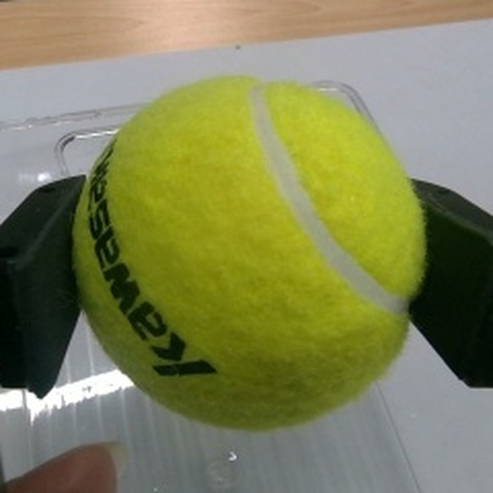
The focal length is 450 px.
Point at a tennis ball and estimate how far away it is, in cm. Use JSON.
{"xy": [249, 222], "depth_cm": 7.0}
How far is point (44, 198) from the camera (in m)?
0.096
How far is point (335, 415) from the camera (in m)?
0.194
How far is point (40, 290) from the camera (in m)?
0.080
